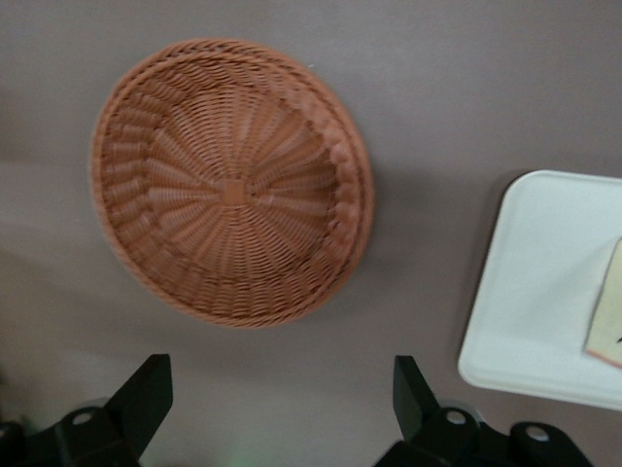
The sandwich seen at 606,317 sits 41 centimetres from the camera.
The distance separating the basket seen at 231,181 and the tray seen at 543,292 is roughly 37 centimetres.
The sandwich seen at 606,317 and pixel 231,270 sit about 43 centimetres from each other.
